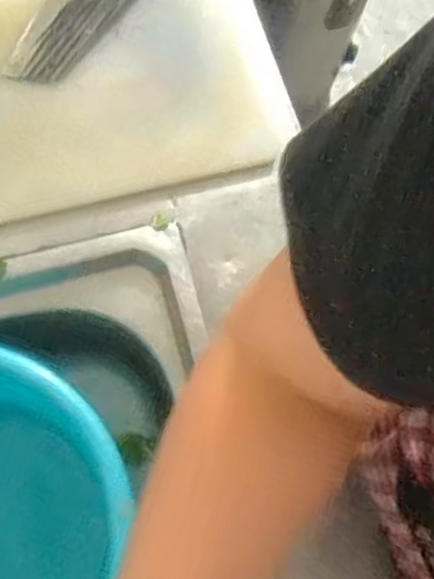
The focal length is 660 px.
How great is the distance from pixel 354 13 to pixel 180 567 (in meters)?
1.13

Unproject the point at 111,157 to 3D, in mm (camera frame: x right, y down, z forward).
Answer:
(-106, -132, 634)

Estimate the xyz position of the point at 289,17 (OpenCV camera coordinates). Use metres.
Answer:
(0.128, -0.493, 1.167)

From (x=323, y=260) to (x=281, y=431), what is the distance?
0.303ft

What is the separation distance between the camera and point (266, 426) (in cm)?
32.6

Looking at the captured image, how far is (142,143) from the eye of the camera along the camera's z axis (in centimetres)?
64.4

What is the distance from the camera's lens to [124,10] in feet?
2.24

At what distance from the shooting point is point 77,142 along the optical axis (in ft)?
2.07

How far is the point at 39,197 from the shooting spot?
24.34 inches

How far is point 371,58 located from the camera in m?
1.71

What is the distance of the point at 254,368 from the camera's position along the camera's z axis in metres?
0.32

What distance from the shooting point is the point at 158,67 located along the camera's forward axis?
671 millimetres

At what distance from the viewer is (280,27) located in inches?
46.49

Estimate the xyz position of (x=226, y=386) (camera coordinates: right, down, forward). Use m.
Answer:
(0.003, 0.045, 0.329)

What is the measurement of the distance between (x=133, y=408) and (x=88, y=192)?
259 millimetres
